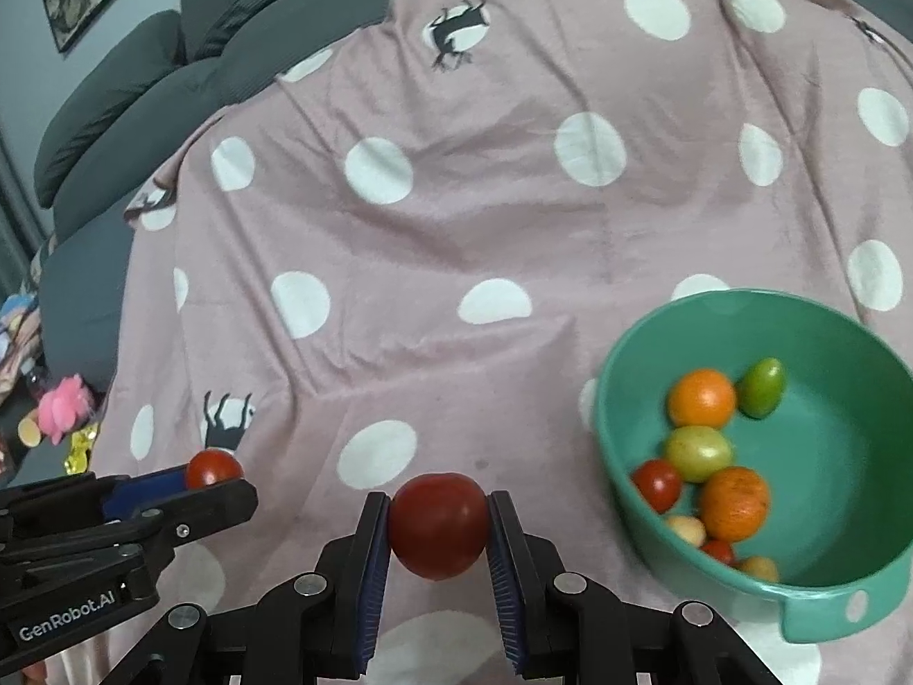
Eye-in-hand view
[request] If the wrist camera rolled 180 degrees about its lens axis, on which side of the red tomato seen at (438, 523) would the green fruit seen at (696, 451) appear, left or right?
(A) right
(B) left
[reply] (B) left
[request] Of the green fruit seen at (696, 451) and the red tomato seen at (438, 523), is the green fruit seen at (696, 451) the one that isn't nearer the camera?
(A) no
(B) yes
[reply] (B) yes
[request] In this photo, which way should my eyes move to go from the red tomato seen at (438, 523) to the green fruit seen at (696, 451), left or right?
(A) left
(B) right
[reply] (B) right
